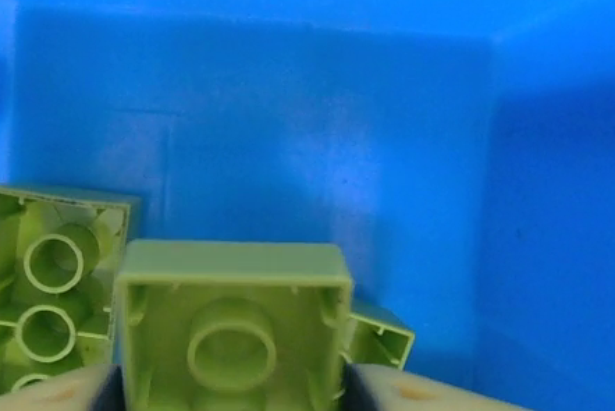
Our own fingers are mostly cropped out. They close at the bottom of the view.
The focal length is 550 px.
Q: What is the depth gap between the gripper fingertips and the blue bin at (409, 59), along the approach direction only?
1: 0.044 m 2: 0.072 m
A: 2: 0.072 m
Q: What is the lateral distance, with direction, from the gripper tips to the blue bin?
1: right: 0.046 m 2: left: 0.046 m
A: 1: right: 0.046 m
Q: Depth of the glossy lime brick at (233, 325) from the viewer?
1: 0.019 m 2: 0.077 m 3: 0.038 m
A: 2: 0.077 m
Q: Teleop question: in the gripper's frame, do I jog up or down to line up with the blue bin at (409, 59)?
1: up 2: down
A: 1: up
